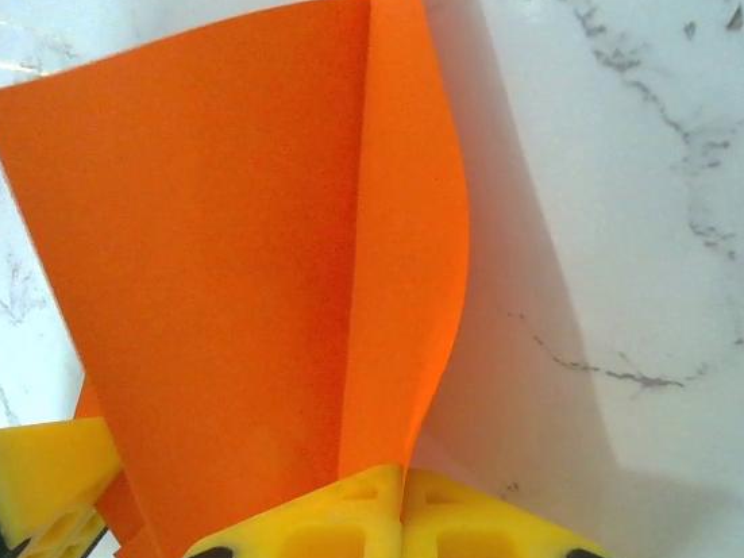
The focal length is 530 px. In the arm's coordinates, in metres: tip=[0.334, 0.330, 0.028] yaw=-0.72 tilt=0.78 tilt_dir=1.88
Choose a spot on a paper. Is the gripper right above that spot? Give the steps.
Paper: pixel (239, 188)
Spot straight below the gripper: (446, 474)
Error right in the image ≈ -0.030 m
Error up in the image ≈ 0.055 m
Image right, in the arm's axes = (cos(yaw), sin(yaw)) = (cos(-0.72), sin(-0.72)) = (0.752, -0.659)
Image up, in the arm's axes = (-sin(yaw), cos(yaw)) = (0.659, 0.752)
Move = error right · image right + error up · image up = -0.030 · (0.752, -0.659) + 0.055 · (0.659, 0.752) = (0.014, 0.061) m
Goal = tip + move = (0.334, 0.330) + (0.014, 0.061) = (0.348, 0.391) m
Distance to move = √(0.014² + 0.061²) = 0.063 m
Lined up (within 0.02 m)? 0.063 ≥ 0.02, so no
